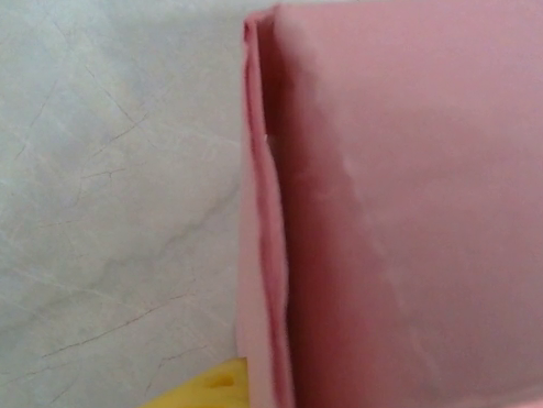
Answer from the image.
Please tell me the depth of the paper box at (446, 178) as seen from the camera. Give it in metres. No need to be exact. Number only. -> 0.15
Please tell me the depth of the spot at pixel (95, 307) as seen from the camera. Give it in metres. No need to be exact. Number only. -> 0.12
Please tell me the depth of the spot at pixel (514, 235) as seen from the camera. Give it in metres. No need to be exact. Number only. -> 0.14
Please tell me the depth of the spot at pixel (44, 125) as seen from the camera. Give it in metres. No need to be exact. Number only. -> 0.14
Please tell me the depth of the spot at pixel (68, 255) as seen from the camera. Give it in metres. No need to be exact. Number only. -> 0.12
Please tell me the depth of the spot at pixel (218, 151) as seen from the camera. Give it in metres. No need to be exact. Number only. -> 0.14
